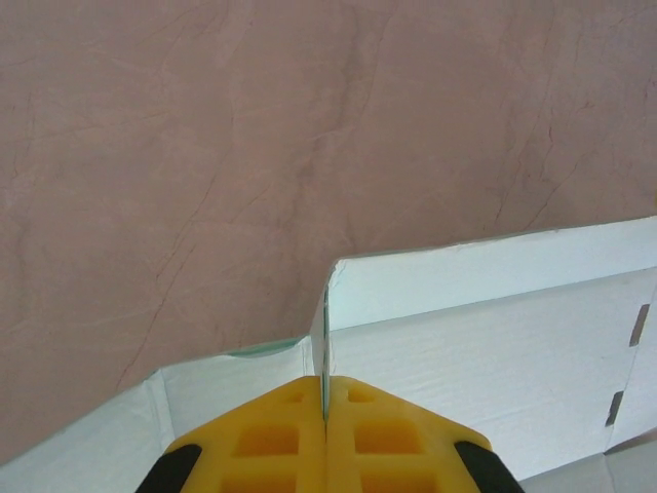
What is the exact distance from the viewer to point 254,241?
0.187 metres

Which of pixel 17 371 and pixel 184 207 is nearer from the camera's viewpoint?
pixel 17 371

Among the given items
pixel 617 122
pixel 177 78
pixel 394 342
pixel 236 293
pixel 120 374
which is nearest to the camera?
pixel 394 342

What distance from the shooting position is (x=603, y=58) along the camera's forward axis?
304 millimetres

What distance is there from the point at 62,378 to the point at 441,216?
0.190 metres

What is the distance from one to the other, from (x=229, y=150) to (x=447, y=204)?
0.120 meters

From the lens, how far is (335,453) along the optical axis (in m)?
0.060

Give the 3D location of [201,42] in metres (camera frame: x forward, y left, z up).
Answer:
(0.211, 0.064, 0.108)

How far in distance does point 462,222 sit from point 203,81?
0.156m

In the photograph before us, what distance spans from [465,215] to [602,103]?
162 millimetres

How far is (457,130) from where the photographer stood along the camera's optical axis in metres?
0.241

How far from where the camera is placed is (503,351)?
145 mm

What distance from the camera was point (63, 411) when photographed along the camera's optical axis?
148 millimetres

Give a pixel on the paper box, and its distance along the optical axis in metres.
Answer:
[484,339], 0.141 metres

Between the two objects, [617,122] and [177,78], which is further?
[617,122]

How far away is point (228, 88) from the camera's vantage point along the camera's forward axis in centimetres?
20.7

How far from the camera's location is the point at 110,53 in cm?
19.5

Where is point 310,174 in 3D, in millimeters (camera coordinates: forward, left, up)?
(205, 6, 37)
